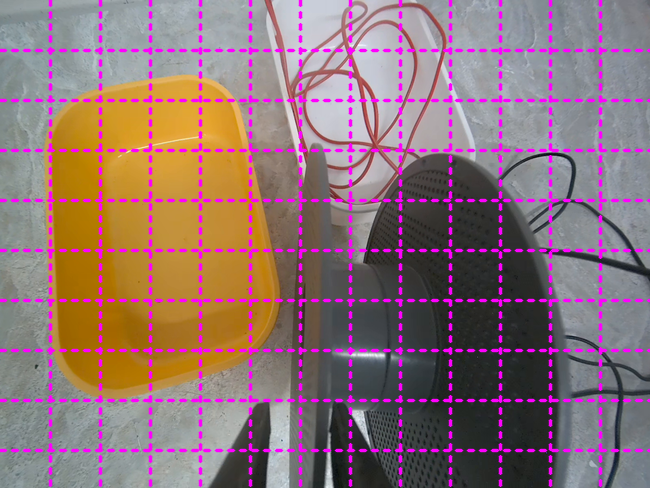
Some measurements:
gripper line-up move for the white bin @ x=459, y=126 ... 15.4 centimeters right, then 7.8 centimeters up.
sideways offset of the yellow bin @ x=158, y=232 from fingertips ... 13.9 centimeters left.
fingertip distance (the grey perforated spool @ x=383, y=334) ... 5.8 centimeters.
